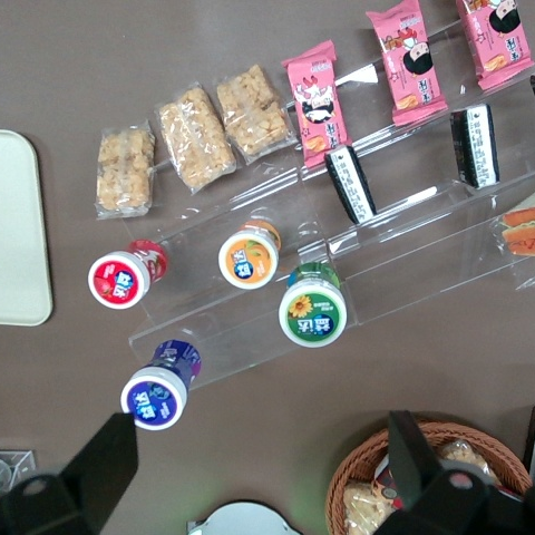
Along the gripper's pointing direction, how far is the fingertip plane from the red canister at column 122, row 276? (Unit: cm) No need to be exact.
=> About 26 centimetres.
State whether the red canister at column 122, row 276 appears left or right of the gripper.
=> I'd say left.
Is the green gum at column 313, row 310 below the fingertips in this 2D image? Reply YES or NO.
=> NO.
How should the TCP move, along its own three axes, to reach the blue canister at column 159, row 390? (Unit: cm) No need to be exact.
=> Shift 11 centimetres to the left, 8 centimetres down and 21 centimetres forward.
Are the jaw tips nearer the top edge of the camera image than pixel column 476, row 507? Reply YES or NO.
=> YES.
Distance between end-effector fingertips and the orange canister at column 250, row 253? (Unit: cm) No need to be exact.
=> My estimate: 26 centimetres.
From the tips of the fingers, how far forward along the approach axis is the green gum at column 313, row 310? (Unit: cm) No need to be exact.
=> 19 centimetres along the approach axis.
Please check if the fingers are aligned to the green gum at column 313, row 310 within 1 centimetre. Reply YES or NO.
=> NO.
